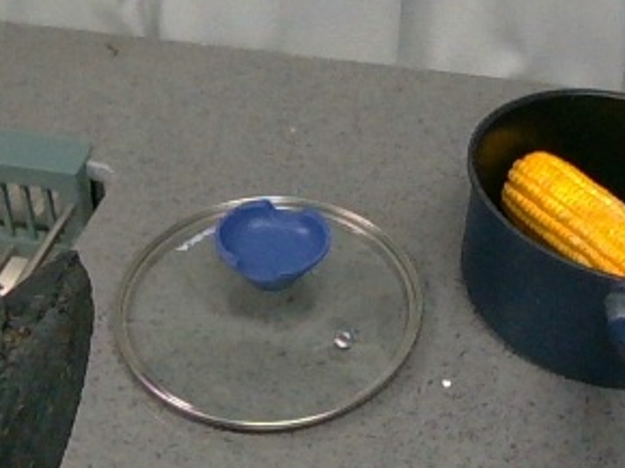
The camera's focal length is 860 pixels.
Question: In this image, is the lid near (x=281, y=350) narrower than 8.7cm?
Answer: No

